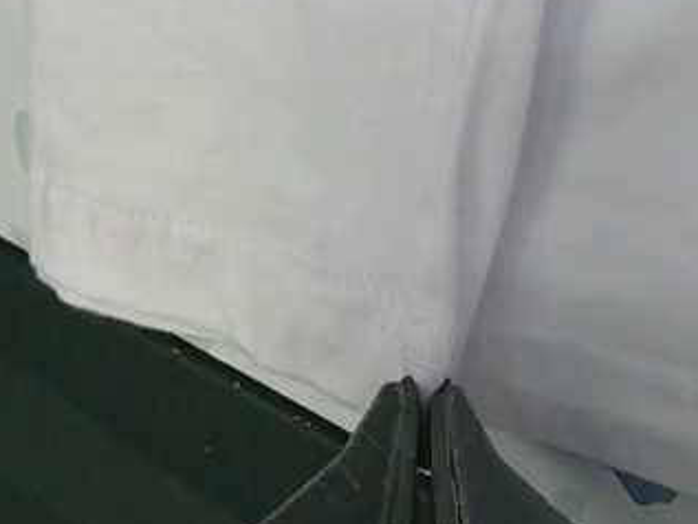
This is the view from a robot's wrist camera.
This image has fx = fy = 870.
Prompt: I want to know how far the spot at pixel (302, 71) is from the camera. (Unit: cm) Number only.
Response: 16

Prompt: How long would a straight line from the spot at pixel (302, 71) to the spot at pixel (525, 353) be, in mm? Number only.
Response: 66

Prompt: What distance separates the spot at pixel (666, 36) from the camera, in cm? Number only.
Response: 13

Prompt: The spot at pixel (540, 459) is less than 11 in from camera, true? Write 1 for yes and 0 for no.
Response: 1

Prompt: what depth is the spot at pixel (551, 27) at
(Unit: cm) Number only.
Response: 14

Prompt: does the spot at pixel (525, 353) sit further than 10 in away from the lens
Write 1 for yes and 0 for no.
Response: 0

